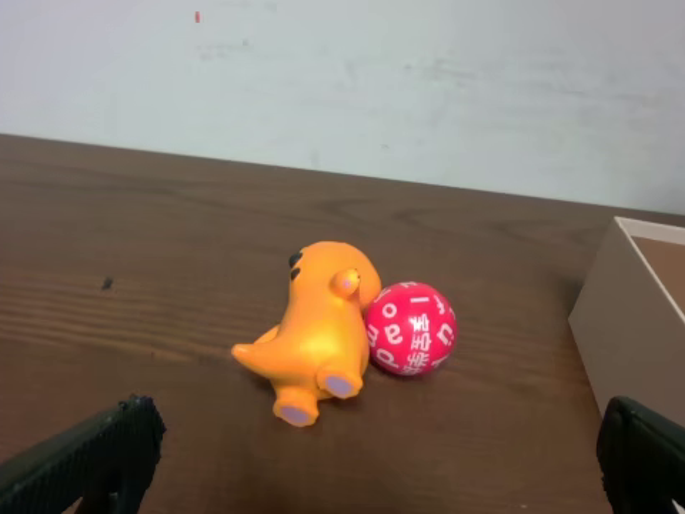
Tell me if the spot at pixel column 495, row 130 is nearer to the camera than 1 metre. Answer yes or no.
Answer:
yes
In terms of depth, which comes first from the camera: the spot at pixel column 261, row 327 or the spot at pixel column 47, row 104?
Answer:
the spot at pixel column 261, row 327
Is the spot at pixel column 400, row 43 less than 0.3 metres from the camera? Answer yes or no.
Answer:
no
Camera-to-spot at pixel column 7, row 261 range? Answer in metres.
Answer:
0.400 metres
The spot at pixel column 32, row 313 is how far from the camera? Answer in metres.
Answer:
0.349 metres
